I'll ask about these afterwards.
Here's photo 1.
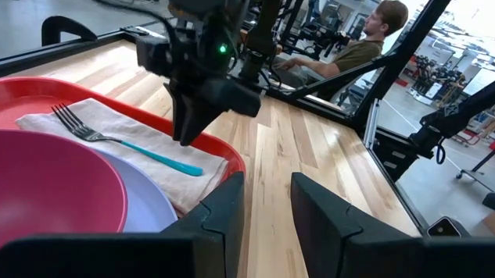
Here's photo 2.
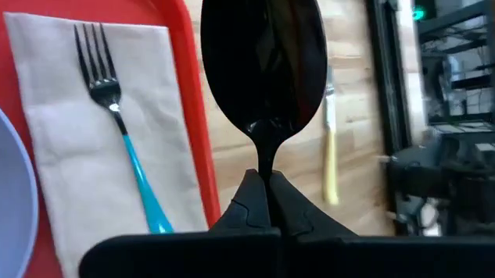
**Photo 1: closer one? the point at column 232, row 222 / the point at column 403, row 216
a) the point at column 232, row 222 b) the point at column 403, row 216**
a

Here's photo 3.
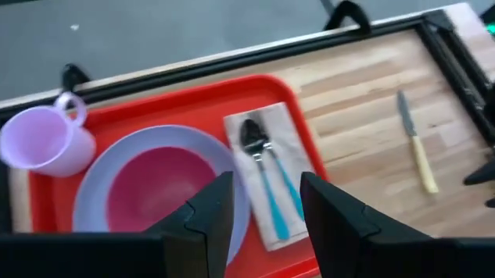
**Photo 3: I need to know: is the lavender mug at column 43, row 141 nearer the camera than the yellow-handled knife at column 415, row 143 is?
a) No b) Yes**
b

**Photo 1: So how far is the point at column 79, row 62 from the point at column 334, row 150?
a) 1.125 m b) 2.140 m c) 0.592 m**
c

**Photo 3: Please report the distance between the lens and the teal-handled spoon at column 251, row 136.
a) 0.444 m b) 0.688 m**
a

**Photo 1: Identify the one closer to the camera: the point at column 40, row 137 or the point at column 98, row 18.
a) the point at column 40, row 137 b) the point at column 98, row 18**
a

